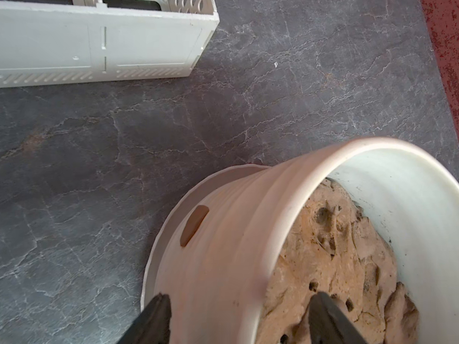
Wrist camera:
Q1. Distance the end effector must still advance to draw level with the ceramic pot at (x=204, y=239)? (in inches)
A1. Around 1.6 inches.

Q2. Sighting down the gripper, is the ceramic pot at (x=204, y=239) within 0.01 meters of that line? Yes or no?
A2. No.

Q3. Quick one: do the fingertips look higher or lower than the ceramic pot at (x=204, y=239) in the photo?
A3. Lower.

